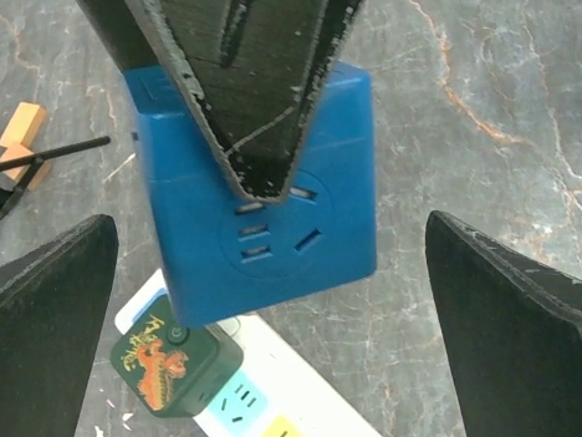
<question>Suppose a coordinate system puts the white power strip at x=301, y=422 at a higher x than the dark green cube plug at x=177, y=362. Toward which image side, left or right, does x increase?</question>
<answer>right</answer>
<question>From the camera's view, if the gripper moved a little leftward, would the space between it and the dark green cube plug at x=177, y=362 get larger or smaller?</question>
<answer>smaller</answer>
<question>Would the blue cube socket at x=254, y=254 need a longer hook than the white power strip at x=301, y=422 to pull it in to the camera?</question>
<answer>no</answer>
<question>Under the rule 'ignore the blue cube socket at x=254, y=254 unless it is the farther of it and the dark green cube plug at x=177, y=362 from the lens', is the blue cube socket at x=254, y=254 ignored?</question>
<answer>yes</answer>
